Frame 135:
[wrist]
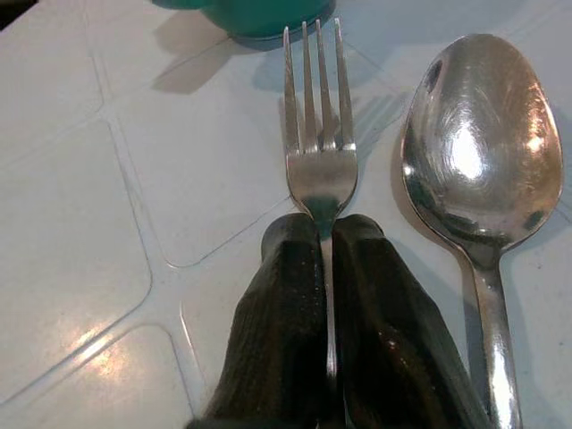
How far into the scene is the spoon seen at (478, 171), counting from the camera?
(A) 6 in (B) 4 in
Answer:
B
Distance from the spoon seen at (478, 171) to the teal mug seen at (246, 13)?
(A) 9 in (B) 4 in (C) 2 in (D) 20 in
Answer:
B
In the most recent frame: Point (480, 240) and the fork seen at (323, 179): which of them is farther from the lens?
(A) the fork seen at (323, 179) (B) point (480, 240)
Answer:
A
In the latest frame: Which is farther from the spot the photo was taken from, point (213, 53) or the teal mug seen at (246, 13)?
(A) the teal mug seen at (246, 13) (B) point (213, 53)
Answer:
B
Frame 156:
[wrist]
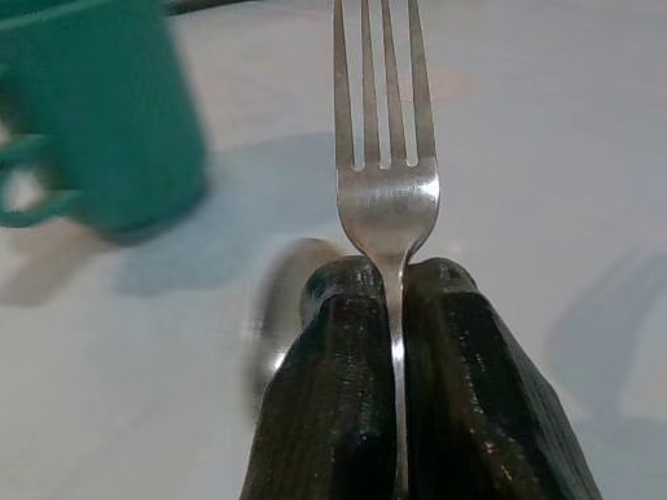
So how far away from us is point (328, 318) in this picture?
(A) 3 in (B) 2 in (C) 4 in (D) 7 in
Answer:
A
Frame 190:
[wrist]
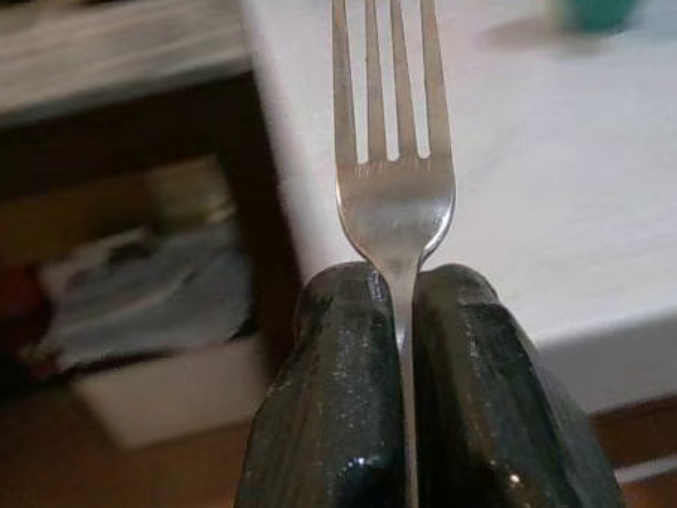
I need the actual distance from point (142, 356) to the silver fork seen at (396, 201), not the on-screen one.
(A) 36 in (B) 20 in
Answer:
A
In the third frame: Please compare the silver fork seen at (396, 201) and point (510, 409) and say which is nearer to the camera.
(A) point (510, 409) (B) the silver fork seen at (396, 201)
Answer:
A
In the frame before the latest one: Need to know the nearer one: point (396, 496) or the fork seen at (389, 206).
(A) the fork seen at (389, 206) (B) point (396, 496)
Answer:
B
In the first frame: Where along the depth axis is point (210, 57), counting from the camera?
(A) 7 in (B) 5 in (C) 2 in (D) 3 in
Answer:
A
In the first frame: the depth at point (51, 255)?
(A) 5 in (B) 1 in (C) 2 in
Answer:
A
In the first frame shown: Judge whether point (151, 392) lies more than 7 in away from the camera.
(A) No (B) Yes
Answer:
A
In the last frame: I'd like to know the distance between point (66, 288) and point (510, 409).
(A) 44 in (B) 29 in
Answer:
A
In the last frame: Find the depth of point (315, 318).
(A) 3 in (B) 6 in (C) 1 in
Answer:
A
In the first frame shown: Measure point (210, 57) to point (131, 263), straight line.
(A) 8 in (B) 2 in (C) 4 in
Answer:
C
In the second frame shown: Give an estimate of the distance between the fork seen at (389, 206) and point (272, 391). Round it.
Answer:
2 in
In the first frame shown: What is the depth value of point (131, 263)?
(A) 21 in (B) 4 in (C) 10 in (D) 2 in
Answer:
B
